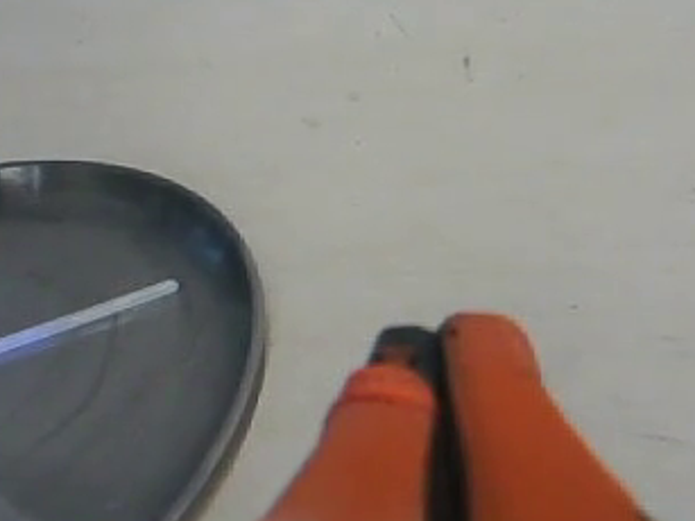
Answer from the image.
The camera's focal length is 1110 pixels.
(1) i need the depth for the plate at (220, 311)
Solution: 16.3 inches
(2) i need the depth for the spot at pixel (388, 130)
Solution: 19.2 inches
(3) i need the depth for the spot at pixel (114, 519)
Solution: 13.8 inches
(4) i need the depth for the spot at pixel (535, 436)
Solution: 3.7 inches
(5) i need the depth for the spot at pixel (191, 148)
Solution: 19.8 inches
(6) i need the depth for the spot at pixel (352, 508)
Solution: 3.3 inches
